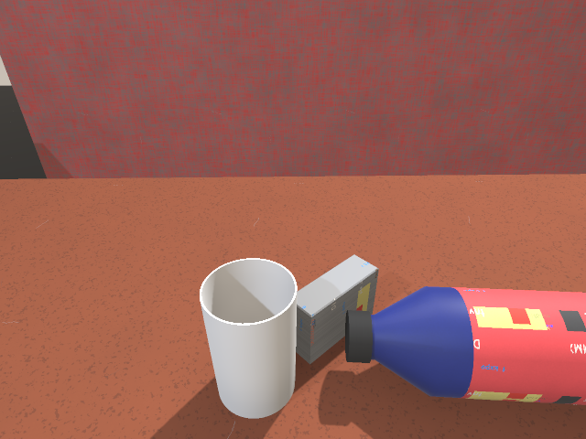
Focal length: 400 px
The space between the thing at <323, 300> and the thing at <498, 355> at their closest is 6 millimetres.
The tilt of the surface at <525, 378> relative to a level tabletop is 74 deg.
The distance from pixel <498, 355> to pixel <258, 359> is 122 millimetres.
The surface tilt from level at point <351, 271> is 0 deg.
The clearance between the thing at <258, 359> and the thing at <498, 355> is 30 millimetres.
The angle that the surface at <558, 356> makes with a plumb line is 38 deg.
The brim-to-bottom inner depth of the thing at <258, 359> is 74 millimetres.
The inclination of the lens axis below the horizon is 33 deg.
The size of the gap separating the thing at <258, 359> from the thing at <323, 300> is 8 millimetres.
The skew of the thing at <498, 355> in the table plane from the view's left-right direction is 4 deg.
